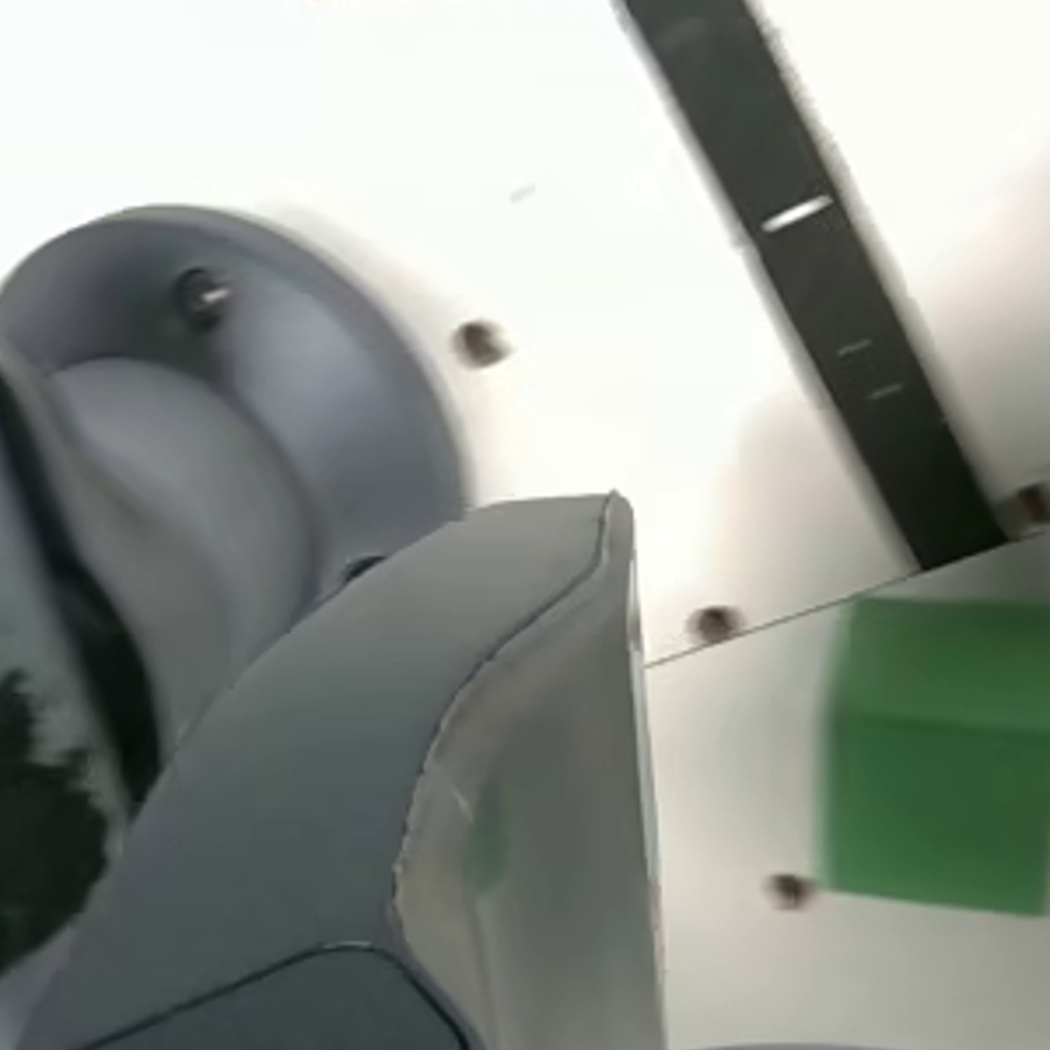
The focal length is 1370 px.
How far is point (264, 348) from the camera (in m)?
0.244
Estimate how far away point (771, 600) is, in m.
0.263
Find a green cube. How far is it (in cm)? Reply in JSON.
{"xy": [950, 694], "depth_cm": 22.7}
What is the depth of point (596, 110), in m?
0.224
